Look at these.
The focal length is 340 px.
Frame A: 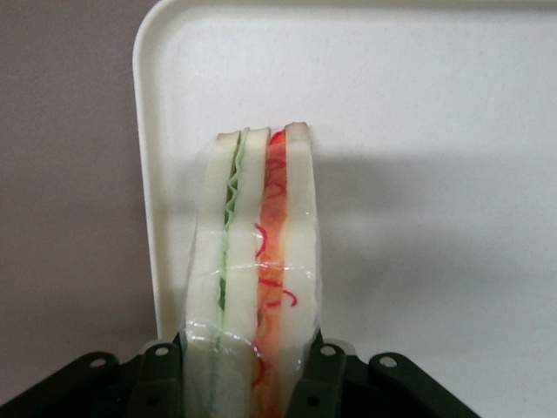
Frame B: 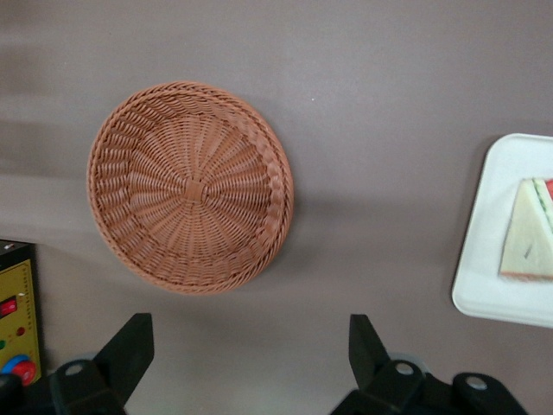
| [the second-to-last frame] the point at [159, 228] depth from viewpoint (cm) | 18.4 |
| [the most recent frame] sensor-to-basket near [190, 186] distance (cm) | 50.0 |
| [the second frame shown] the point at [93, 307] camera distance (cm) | 57.7 |
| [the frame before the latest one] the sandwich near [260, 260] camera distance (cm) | 12.6 |
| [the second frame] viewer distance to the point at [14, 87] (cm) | 50.7 |
